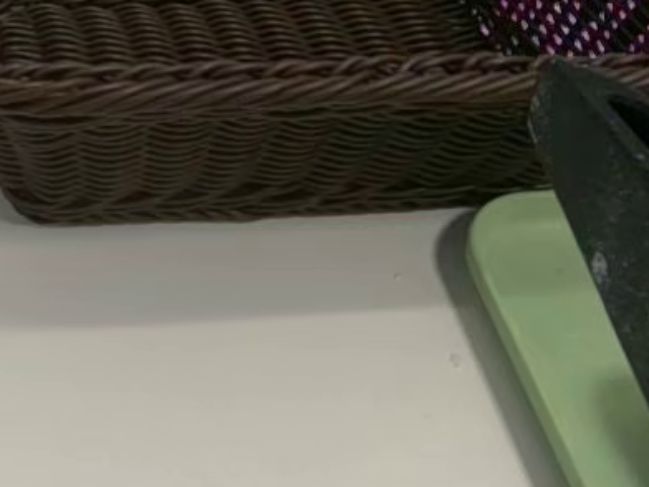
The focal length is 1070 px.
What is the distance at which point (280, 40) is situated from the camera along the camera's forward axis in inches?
19.58

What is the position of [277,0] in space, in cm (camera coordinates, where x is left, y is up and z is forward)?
(2.3, 11.6, 51.6)

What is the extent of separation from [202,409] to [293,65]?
11.8 centimetres

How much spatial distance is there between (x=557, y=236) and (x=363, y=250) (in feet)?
0.25

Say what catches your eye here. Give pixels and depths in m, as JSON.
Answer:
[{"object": "brown basket", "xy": [317, 9], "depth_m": 0.518}]

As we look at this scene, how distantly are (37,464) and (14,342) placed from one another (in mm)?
48

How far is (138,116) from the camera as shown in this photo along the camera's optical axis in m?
0.33

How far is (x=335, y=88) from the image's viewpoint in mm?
338

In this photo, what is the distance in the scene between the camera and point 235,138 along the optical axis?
368mm

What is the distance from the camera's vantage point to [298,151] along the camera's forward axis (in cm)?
38.6

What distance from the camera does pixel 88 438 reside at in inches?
13.73

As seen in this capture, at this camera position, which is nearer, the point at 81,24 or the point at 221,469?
the point at 221,469

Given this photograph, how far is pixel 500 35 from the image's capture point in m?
0.52

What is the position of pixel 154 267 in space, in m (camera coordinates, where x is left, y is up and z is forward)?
(0.064, -0.009, 0.402)

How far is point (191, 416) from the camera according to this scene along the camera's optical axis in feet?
1.19

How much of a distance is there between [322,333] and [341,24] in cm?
17.7
